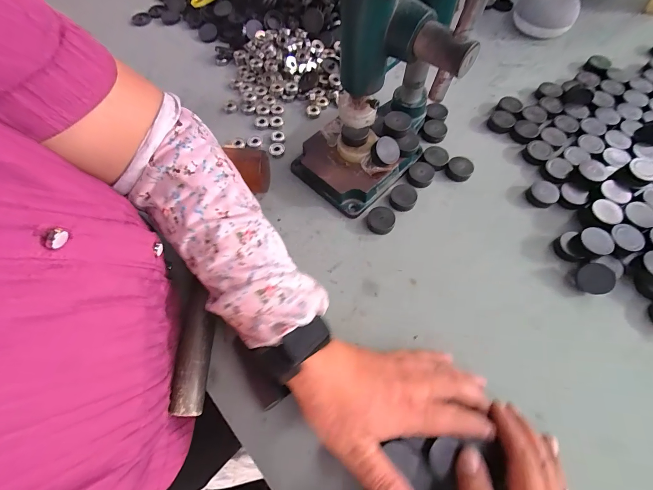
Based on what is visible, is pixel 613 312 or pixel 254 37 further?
pixel 254 37

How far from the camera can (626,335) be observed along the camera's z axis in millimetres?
316

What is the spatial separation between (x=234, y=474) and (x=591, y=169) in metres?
0.652

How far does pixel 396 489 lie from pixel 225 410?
0.539 ft

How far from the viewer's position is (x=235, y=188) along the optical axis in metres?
0.258

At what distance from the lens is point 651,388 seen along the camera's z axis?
0.990 feet

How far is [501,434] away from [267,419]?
0.201m

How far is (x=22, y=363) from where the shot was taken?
0.151 metres

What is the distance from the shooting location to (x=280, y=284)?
245mm

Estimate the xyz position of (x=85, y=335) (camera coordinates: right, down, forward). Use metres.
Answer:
(-0.139, 0.052, 0.177)

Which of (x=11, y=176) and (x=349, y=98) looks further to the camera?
(x=349, y=98)

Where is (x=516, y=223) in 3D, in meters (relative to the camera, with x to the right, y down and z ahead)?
(0.233, -0.027, 0.378)

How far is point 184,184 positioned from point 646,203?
49.9 centimetres

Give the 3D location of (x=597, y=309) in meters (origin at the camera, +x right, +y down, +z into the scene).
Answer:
(0.287, 0.069, 0.325)

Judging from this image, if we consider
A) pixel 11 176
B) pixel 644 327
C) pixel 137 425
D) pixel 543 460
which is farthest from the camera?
pixel 644 327

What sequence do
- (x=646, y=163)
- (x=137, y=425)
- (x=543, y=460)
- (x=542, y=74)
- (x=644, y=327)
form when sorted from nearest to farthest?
1. (x=137, y=425)
2. (x=543, y=460)
3. (x=644, y=327)
4. (x=646, y=163)
5. (x=542, y=74)

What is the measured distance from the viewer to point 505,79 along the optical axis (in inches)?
19.07

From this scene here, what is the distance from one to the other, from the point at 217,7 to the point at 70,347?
0.583m

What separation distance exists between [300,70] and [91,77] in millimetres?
349

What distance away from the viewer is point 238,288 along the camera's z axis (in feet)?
0.794

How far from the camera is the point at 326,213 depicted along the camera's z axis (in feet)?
1.263

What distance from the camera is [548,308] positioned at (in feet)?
1.083

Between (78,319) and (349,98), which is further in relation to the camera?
(349,98)
